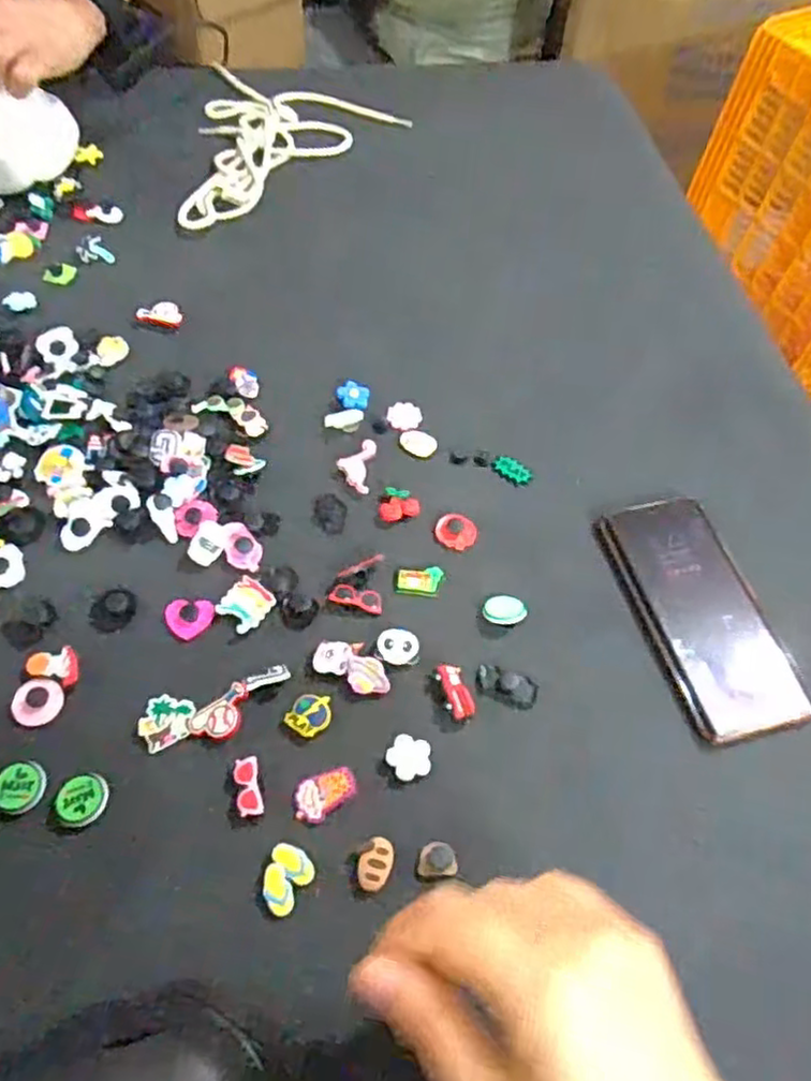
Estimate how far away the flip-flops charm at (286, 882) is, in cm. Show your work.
Edges: (307, 853), (267, 912)
Actual size ≈ 3.5 cm
Apparent size = √((307 - 267)² + (912 - 853)²) = 71 px
Focal length ≈ 730 px
Depth = focal length × actual size / apparent size = 730 × 3.5 / 71 = 36.0 cm
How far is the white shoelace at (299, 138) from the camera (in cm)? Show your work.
Edges: (214, 72), (413, 125)
Actual size ≈ 20.7 cm
Apparent size = √((413 - 214)² + (125 - 72)²) = 206 px
Depth = focal length × actual size / apparent size = 730 × 20.7 / 206 = 73.4 cm
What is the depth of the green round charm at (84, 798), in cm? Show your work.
Edges: (53, 801), (108, 801)
Actual size ≈ 2.9 cm
Apparent size = 108 - 53 = 55 px
Depth = focal length × actual size / apparent size = 730 × 2.9 / 55 = 38.5 cm
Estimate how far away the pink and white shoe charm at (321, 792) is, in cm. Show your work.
Edges: (295, 818), (351, 770)
Actual size ≈ 3.8 cm
Apparent size = √((351 - 295)² + (818 - 770)²) = 74 px
Depth = focal length × actual size / apparent size = 730 × 3.8 / 74 = 37.5 cm
